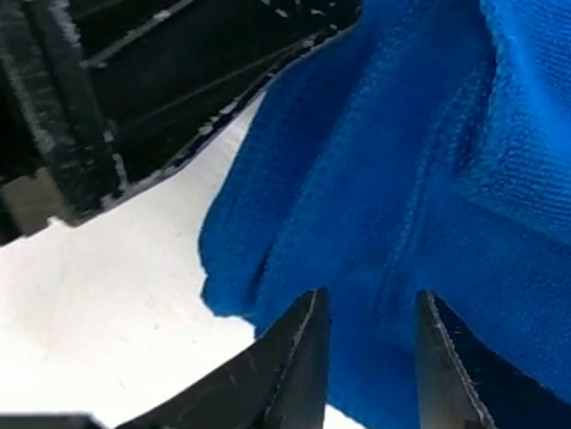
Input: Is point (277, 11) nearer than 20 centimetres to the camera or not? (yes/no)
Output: Yes
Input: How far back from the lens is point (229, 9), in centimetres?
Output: 13.1 centimetres
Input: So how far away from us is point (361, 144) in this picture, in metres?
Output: 0.169 metres
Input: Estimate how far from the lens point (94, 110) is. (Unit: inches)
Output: 4.0 inches
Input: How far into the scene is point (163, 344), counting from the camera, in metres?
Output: 0.213 metres
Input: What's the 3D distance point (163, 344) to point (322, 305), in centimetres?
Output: 9.1 centimetres
